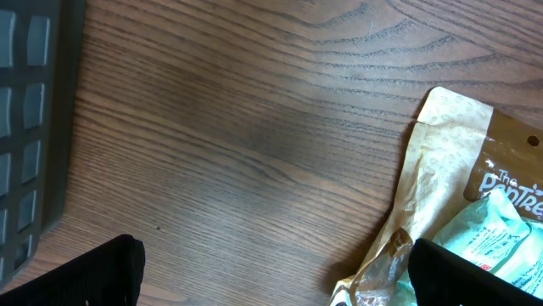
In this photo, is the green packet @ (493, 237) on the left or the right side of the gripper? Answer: right
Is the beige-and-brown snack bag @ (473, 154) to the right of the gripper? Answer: yes
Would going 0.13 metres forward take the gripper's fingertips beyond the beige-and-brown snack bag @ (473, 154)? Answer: yes
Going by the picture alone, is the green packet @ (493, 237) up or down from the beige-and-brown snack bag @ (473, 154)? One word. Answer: down
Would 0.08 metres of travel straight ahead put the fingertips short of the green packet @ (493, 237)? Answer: no
